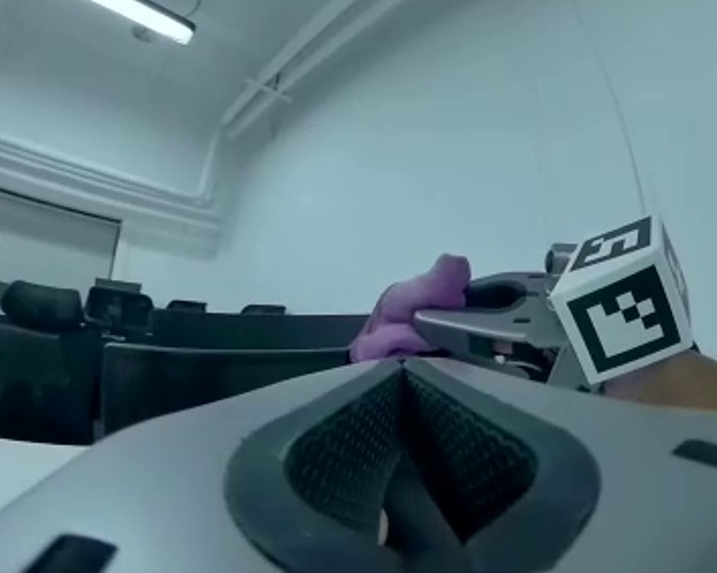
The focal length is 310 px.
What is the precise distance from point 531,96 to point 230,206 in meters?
3.143

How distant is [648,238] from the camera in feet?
0.383

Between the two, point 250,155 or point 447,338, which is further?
point 250,155

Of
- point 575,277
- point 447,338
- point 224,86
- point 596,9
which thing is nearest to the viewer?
point 575,277

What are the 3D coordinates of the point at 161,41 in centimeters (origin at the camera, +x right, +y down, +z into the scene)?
(-191.9, -208.1, 202.4)

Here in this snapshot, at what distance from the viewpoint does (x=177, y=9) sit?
172.6 cm

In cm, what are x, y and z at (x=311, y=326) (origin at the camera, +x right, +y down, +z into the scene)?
(-10.6, 9.1, 71.4)

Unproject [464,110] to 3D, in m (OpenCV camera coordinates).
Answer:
(0.480, -0.801, 1.192)

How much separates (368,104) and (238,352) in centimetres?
193.6

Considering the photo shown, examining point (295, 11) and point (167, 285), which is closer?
point (295, 11)

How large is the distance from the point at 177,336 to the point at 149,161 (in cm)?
306.8

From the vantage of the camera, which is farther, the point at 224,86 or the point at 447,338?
the point at 224,86

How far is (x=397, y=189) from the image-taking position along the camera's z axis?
149.9 centimetres

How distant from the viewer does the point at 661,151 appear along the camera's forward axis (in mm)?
614

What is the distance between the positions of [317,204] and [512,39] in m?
1.541

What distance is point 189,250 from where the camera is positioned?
318.0 cm

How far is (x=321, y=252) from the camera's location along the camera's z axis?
1952 mm

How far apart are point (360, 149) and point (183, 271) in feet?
7.996

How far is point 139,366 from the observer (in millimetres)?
164

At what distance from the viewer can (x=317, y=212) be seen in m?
2.027

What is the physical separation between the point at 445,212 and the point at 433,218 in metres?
0.068

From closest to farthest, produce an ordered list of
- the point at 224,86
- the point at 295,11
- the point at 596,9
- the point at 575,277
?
the point at 575,277 → the point at 596,9 → the point at 295,11 → the point at 224,86

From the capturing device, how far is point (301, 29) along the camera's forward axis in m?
1.478
